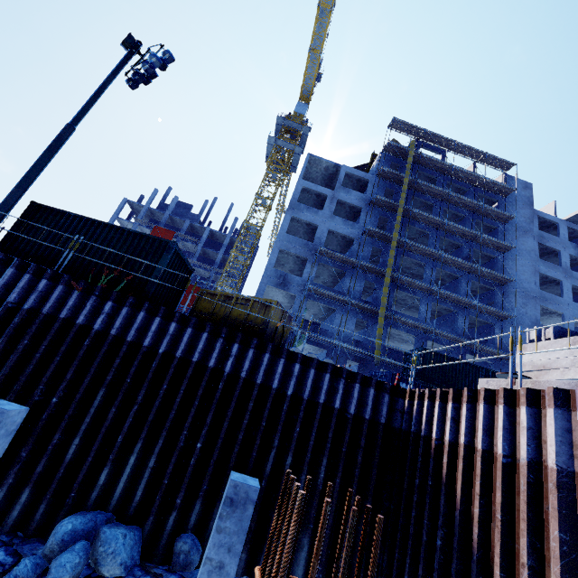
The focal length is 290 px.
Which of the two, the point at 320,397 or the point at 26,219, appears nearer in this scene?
the point at 320,397

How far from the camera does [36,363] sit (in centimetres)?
791

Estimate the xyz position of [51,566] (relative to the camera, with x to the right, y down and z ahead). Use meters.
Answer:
(-4.70, 5.48, 5.70)

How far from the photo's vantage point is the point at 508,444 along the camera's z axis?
17.9ft

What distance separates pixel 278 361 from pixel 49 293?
719 cm

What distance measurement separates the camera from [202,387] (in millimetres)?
8352

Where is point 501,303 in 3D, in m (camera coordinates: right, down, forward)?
(22.11, 1.55, 30.05)

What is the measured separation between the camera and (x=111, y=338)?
839cm

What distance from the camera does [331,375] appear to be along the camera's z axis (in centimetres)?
916

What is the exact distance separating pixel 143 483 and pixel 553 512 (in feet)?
27.7

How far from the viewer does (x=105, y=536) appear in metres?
6.33

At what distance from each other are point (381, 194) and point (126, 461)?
32.3m

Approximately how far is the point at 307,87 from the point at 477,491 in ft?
190

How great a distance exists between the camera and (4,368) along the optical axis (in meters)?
7.73

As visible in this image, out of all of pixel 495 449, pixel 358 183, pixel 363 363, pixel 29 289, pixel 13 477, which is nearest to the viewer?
pixel 495 449

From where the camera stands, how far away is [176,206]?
63375mm

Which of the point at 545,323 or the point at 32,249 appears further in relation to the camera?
the point at 545,323

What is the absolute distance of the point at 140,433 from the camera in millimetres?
7762

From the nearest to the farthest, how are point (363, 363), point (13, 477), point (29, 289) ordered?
point (13, 477) → point (29, 289) → point (363, 363)

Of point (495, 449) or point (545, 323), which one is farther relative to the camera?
point (545, 323)

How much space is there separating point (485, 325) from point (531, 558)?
31.6m

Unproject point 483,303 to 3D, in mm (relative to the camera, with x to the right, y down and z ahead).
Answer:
(19993, 1531, 29688)

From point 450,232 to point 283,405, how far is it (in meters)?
30.7
